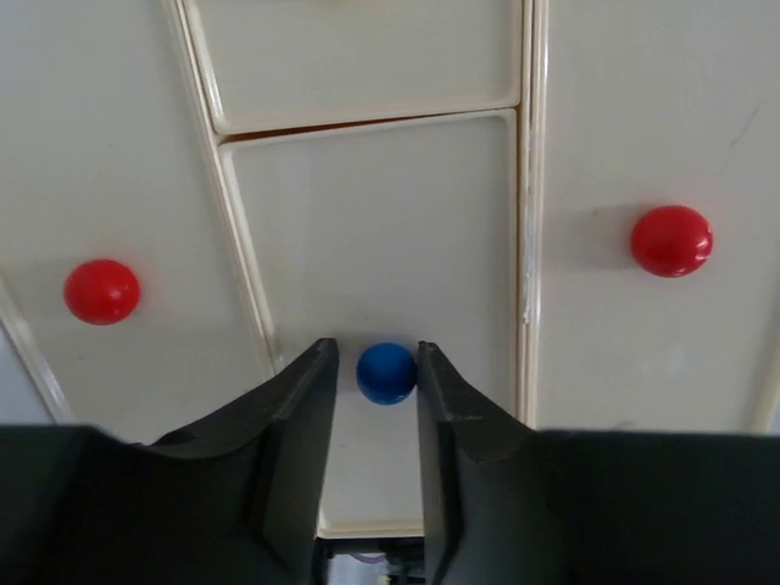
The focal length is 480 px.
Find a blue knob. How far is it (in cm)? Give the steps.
Position in the image: (385, 365)
Edges: (382, 344), (390, 403)
Apparent size = √((390 − 382)² + (403 − 344)²) = 60 px
Real size ≈ 1.8 cm
Depth = focal length × real size / apparent size = 480 × 1.8 / 60 = 14.4 cm
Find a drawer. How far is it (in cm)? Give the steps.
Position in the image: (288, 63)
Edges: (200, 67), (519, 67)
Apparent size = 519 − 200 = 319 px
Real size ≈ 7.7 cm
Depth = focal length × real size / apparent size = 480 × 7.7 / 319 = 11.6 cm
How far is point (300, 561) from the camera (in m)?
0.093
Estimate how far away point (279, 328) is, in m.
0.148
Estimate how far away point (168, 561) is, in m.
0.047
